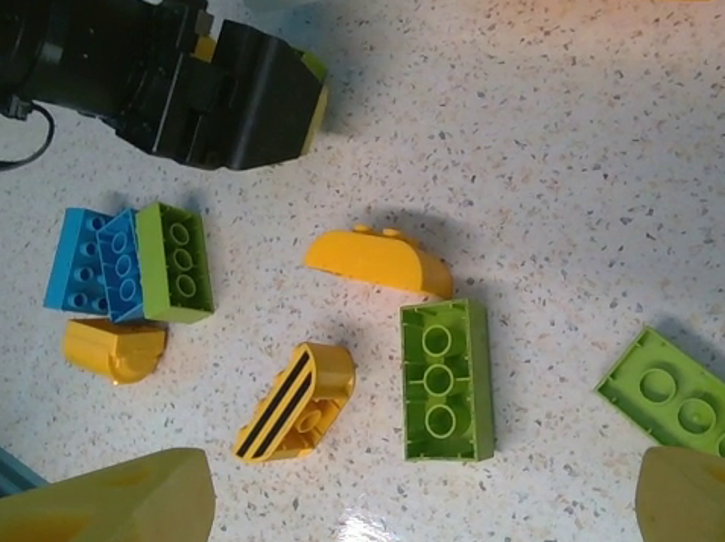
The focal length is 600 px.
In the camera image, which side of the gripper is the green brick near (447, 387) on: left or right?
right
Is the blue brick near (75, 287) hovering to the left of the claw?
yes
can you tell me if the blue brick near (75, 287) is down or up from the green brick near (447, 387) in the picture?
up
